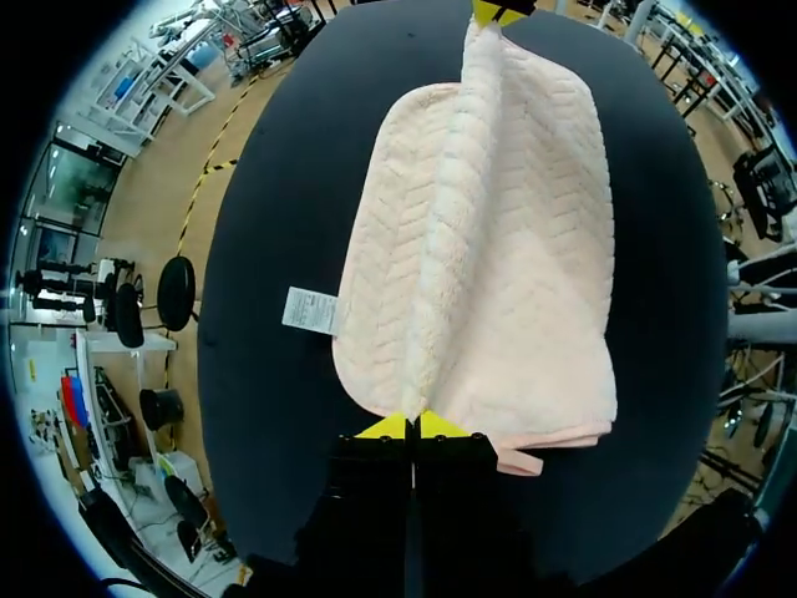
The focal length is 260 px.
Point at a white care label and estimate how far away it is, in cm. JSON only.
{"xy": [308, 310], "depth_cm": 20.4}
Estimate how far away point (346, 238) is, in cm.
21.9
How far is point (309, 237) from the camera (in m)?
0.225
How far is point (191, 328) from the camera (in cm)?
109.2
